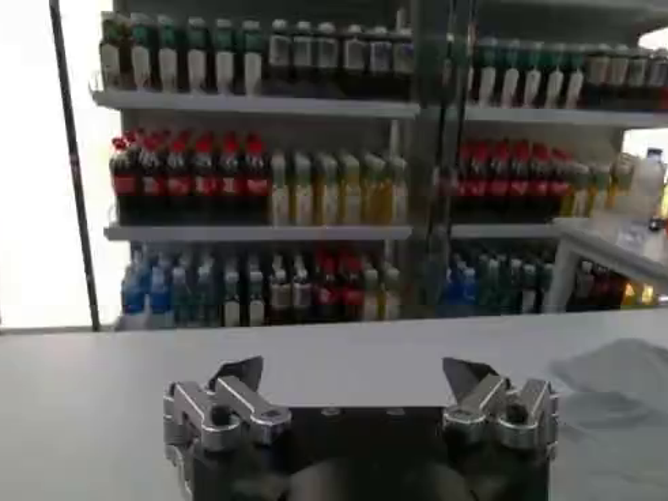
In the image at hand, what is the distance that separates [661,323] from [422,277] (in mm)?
728

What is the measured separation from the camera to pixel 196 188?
49.38 inches

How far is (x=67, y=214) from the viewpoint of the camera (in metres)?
1.835

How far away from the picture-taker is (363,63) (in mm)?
1280

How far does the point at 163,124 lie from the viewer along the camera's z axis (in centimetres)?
149.0

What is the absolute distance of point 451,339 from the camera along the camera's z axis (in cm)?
58.5

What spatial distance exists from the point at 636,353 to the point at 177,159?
1.114m

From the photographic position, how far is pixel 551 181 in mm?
1449

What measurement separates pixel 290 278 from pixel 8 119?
1.296 meters

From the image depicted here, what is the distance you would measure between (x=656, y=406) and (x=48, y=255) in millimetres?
2095

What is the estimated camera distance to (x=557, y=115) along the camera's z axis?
4.607 feet

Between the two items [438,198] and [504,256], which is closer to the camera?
[438,198]

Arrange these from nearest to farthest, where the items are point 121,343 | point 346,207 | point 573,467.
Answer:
1. point 573,467
2. point 121,343
3. point 346,207

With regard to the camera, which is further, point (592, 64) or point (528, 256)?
point (528, 256)

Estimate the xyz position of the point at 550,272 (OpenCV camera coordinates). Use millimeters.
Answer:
(729, 76, 1518)

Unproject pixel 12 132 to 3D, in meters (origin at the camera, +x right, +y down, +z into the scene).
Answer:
(-1.245, -0.456, 1.715)

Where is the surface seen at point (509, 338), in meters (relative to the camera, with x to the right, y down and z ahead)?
(0.233, 0.117, 0.597)

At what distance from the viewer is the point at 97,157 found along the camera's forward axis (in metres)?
1.774

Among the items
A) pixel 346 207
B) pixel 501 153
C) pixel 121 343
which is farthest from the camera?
pixel 501 153

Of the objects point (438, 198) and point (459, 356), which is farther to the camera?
point (438, 198)

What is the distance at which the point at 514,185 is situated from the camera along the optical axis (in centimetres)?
142.8

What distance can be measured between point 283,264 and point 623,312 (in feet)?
3.237

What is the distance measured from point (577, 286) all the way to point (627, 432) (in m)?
1.255
